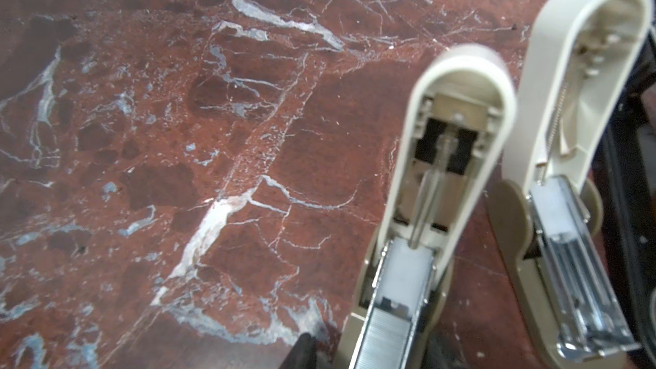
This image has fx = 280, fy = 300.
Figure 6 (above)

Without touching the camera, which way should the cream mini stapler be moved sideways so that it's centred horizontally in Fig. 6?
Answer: left
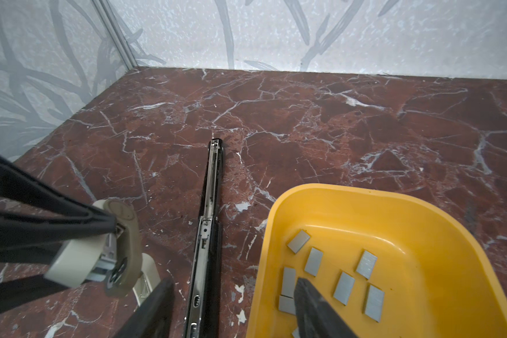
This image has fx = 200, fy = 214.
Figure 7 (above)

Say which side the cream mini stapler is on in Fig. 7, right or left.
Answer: left
